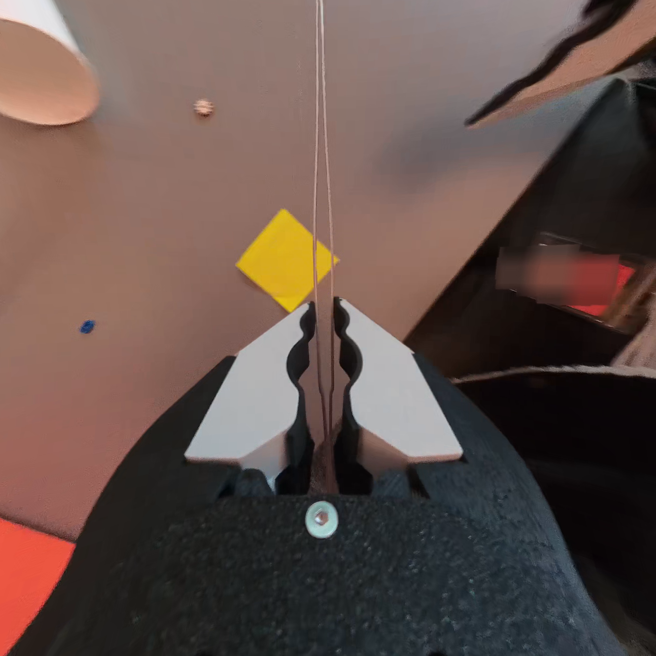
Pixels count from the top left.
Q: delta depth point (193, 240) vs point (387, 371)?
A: approximately 0.197 meters
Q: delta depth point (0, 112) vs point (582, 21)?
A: approximately 0.108 meters
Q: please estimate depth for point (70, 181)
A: approximately 0.270 meters
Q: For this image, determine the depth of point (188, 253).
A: approximately 0.287 meters
